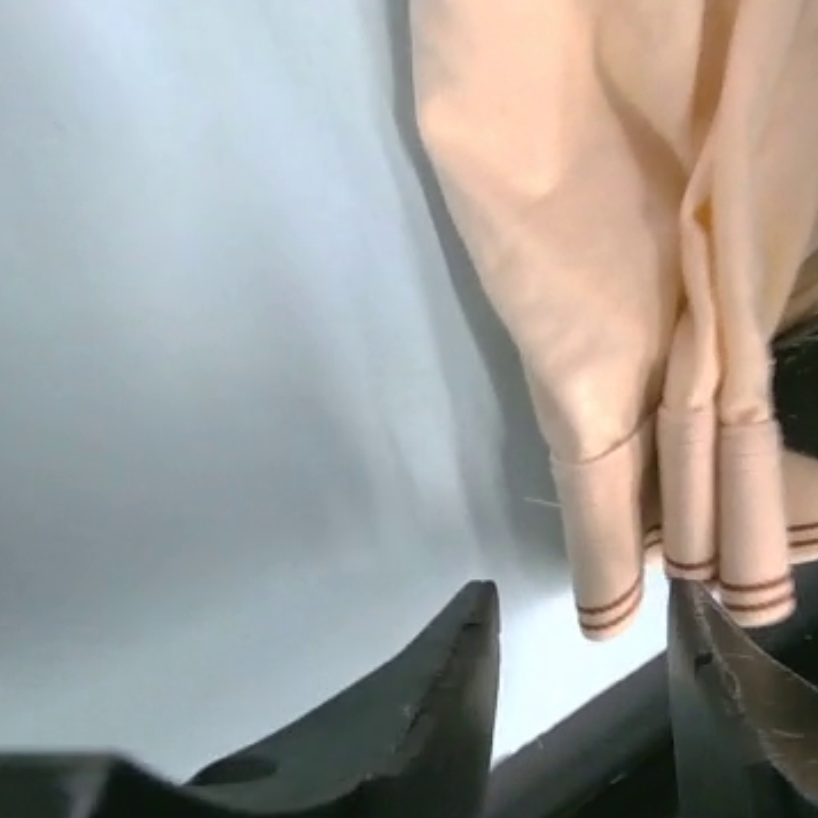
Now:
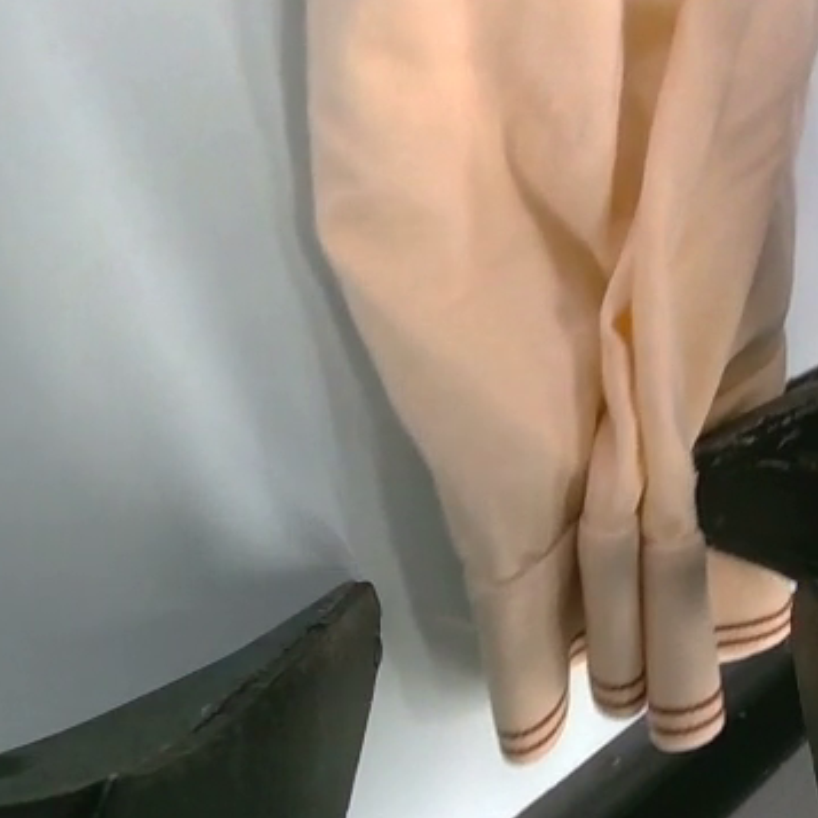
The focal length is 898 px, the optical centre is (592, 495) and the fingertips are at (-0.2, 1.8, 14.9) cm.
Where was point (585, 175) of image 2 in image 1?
[669, 74]
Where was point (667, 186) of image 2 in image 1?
[750, 79]
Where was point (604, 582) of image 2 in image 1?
[681, 465]
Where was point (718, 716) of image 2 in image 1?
[788, 598]
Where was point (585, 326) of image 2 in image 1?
[667, 223]
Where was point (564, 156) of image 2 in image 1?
[650, 56]
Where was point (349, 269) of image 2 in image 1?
[446, 166]
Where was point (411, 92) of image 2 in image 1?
out of view
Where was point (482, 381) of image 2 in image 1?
[568, 265]
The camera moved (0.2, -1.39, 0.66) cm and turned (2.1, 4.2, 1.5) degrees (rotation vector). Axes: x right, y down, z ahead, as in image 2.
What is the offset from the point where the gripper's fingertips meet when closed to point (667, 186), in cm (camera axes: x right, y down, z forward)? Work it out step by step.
Same point in image 1: (750, 79)
Lens distortion: small
Corrected for the turn = (750, 79) rotated by (-2.1, -4.2, -1.5) degrees = (671, 119)
Disparity in y = 119 − 186 = -67 px
Pixels from centre = 119 − 495 = -376 px
Depth = (focal length × move down − pixels from centre × move ahead) ÷ disparity = (898 × (-1.39) − (-376) × 0.66) ÷ (-67) = (-1248.22 − (-248.16)) ÷ (-67) = -1000.06 ÷ (-67) = 14.9 cm
Right of the camera = (x − centre x) × depth ÷ focal length = (667 − 592) × 14.9 ÷ 898 = 1.2 cm
Down from the camera = (y − centre y) × depth ÷ focal length = (186 − 495) × 14.9 ÷ 898 = -5.1 cm
From the fingertips = (right, down, depth) − fingertips = (1.2, -5.1, 14.9) − (-0.2, 1.8, 14.9) = (1.4, -6.9, 0.0) cm
Would the fingertips close on that exact spot? no
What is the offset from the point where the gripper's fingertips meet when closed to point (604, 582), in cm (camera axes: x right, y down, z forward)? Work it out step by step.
Same point in image 1: (681, 465)
Lens distortion: small
Corrected for the turn = (681, 465) rotated by (-2.1, -4.2, -1.5) degrees = (614, 497)
Disparity in y = 497 − 582 = -85 px
Pixels from centre = 497 − 495 = 2 px
Depth = (focal length × move down − pixels from centre × move ahead) ÷ disparity = (898 × (-1.39) − 2 × 0.66) ÷ (-85) = (-1248.22 − 1.32) ÷ (-85) = -1249.54 ÷ (-85) = 14.7 cm
Right of the camera = (x − centre x) × depth ÷ focal length = (604 − 592) × 14.7 ÷ 898 = 0.2 cm
Down from the camera = (y − centre y) × depth ÷ focal length = (582 − 495) × 14.7 ÷ 898 = 1.4 cm
From the fingertips = (right, down, depth) − fingertips = (0.2, 1.4, 14.7) − (-0.2, 1.8, 14.9) = (0.4, -0.4, -0.2) cm
Would the fingertips close on that exact spot? yes
